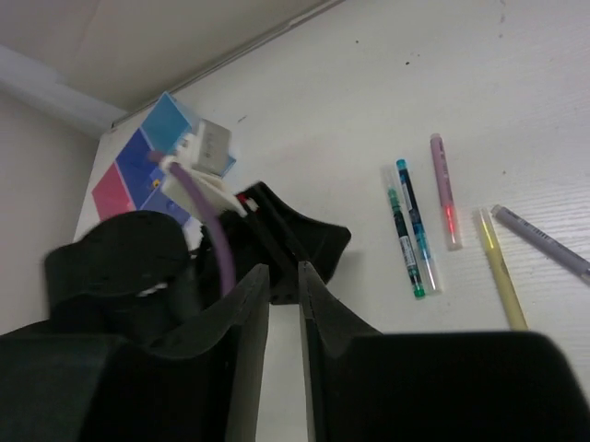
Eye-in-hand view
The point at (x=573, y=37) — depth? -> about 32.7 cm
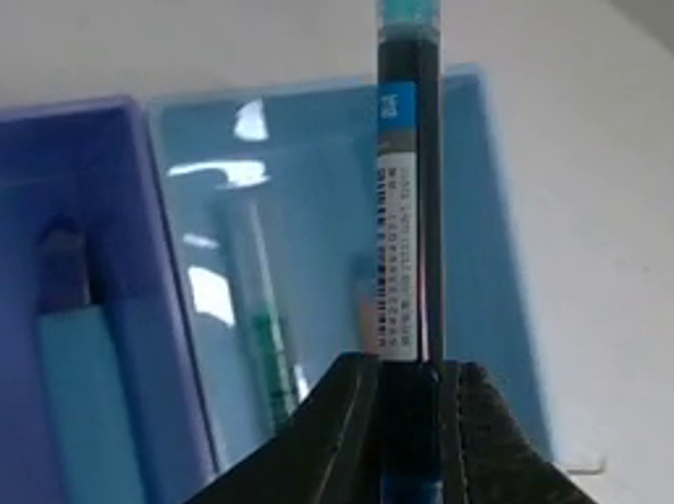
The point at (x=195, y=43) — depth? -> about 28.0 cm
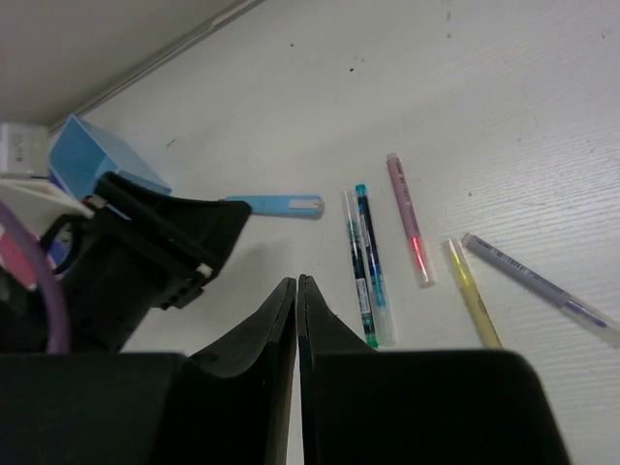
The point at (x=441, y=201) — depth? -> about 31.9 cm
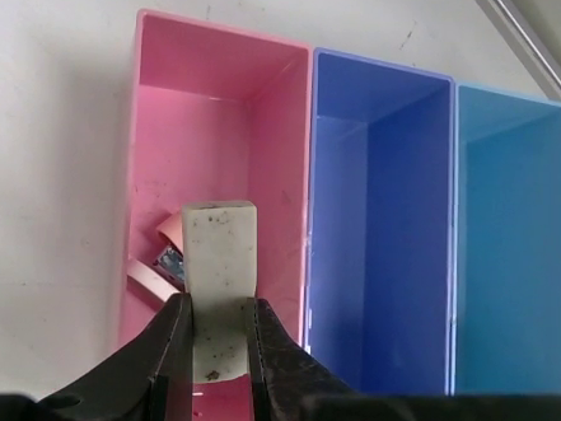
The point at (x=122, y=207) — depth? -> about 20.2 cm
